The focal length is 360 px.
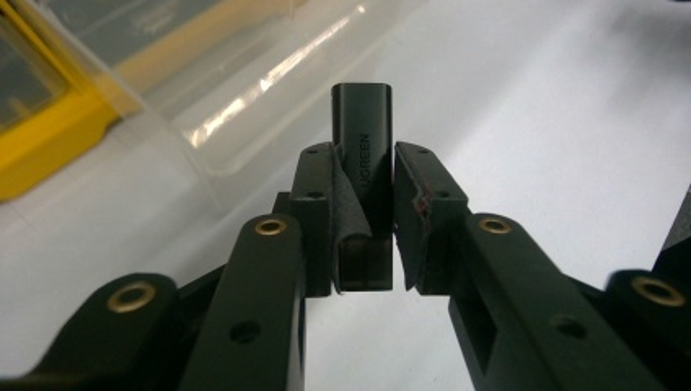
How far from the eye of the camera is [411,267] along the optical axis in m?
0.09

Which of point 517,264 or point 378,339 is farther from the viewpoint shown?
point 378,339

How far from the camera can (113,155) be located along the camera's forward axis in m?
0.20

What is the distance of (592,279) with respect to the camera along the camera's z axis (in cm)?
20.4

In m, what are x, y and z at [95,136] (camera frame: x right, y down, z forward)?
(-0.136, -0.033, 0.190)

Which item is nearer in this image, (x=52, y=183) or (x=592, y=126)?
(x=52, y=183)

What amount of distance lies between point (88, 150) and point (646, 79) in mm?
387

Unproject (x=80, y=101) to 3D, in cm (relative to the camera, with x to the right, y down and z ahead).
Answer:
(-13.4, -4.8, 17.7)

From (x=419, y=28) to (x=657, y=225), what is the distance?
0.677ft

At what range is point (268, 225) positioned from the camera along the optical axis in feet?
0.26

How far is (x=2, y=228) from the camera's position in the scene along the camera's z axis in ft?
0.57

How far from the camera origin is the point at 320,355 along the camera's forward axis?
17.1 centimetres

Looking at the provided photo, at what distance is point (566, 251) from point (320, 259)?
185 mm

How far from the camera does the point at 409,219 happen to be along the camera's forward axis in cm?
9.4

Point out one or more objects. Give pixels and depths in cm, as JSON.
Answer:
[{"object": "black adapter", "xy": [362, 123], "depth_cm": 10.4}]

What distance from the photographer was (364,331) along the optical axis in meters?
0.18

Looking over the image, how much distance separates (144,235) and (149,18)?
14.9cm
